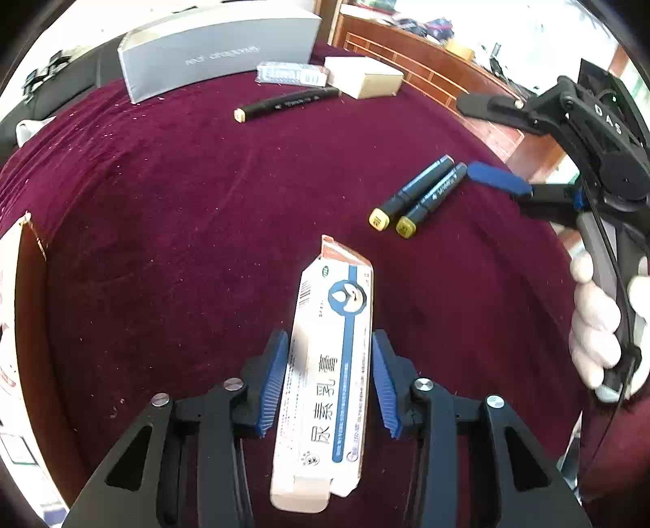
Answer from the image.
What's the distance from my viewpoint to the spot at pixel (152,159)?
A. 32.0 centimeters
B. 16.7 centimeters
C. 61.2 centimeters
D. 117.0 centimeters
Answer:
B. 16.7 centimeters
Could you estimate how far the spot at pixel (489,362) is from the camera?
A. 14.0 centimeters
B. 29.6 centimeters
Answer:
A. 14.0 centimeters
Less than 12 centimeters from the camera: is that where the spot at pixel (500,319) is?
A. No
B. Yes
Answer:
A. No
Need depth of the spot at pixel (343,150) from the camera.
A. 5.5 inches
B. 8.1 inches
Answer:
B. 8.1 inches
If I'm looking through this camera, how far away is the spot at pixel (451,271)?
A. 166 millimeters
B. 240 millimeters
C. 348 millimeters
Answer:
A. 166 millimeters
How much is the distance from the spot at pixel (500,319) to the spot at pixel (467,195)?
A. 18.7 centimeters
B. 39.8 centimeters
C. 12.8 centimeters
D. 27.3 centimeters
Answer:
C. 12.8 centimeters
